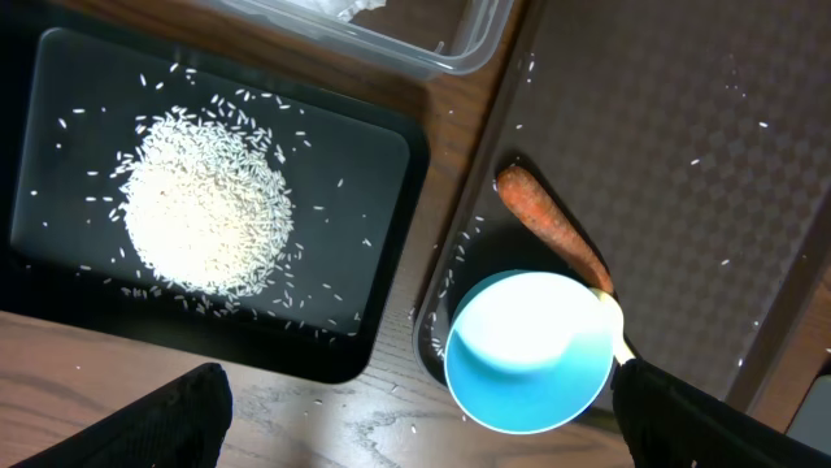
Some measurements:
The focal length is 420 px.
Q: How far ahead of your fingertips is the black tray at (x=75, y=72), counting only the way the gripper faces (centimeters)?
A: Approx. 21.9 centimeters.
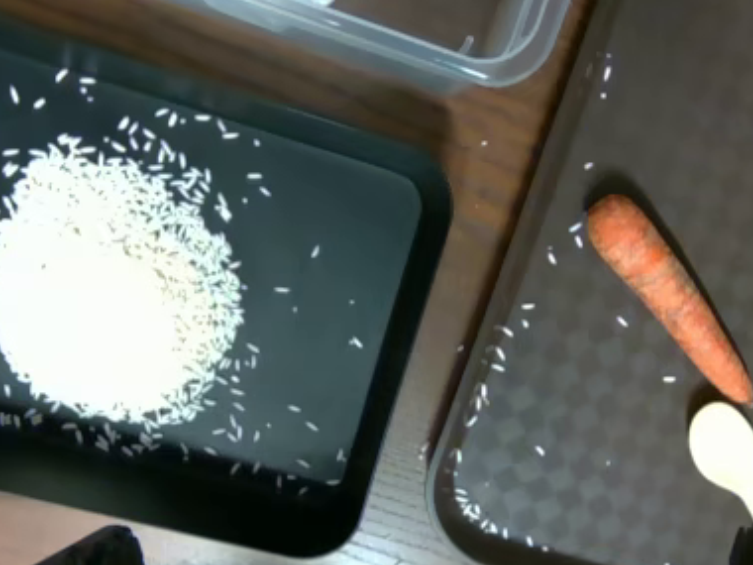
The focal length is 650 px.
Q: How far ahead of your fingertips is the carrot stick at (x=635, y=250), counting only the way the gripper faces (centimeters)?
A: Approx. 20.8 centimeters.
